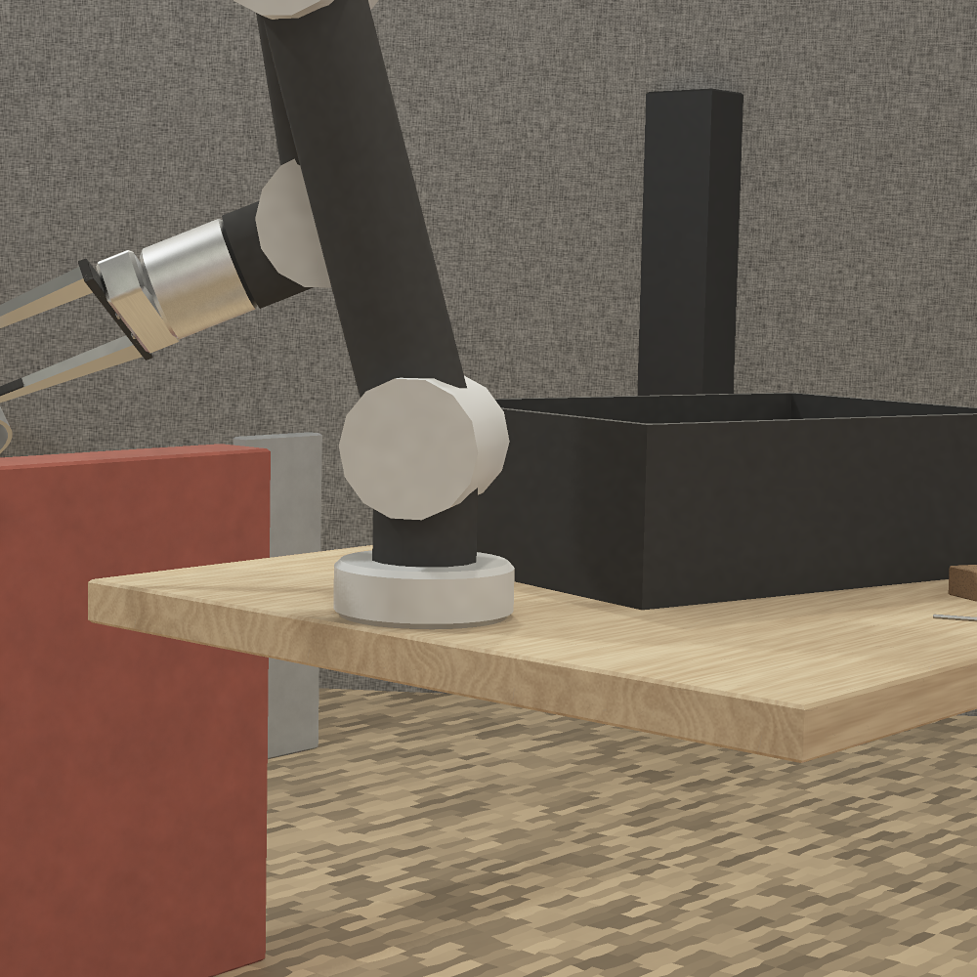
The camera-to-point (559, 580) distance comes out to 1.39 meters.
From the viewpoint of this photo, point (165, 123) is 4.61 meters away.
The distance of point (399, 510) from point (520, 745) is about 2.98 meters.
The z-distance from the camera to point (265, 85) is 4.57 meters.
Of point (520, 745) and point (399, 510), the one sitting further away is point (520, 745).
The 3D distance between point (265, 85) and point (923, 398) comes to 1.62 meters.
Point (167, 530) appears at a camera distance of 2.63 meters.
